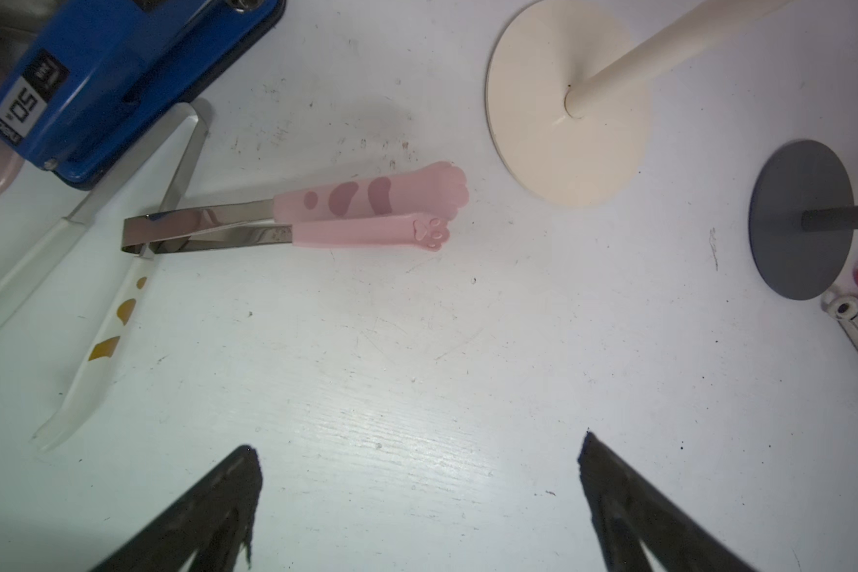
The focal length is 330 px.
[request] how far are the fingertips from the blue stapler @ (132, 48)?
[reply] 7.7 inches
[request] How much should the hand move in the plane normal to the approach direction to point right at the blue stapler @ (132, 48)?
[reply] left 4.9 inches; up 4.2 inches
